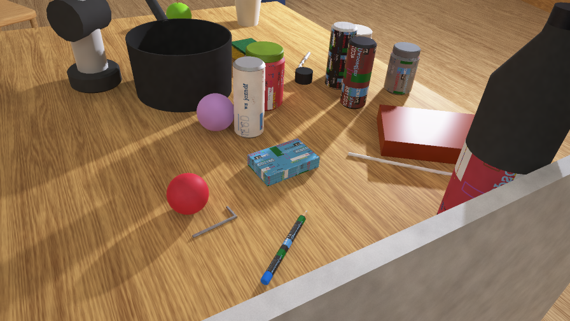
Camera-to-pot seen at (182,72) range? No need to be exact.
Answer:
That's 73 cm.
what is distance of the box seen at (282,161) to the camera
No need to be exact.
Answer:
Roughly 64 cm.
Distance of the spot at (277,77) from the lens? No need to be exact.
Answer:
76 cm or so.
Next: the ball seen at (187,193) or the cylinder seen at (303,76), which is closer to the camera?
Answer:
The ball is nearer.
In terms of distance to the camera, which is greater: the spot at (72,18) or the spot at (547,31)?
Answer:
That would be the spot at (72,18).
